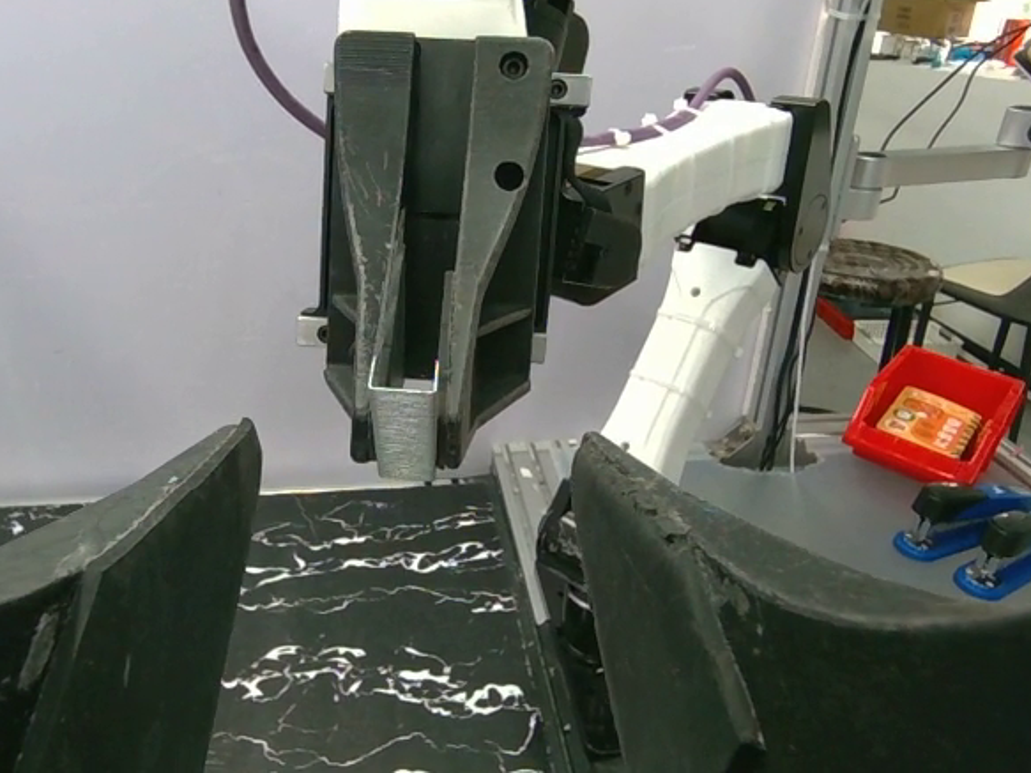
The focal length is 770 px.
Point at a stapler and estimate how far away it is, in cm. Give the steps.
Position in the image: (957, 508)
Endpoints: (967, 485), (967, 549)
Span in pixels = 549 - 485 = 64 px
Physical span ≈ 5.7 cm
Distance = focal length · physical span / span in pixels = 770 · 5.7 / 64 = 68.6 cm
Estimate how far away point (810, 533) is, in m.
0.717
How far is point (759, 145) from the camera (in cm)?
46.6
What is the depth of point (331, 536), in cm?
73.3
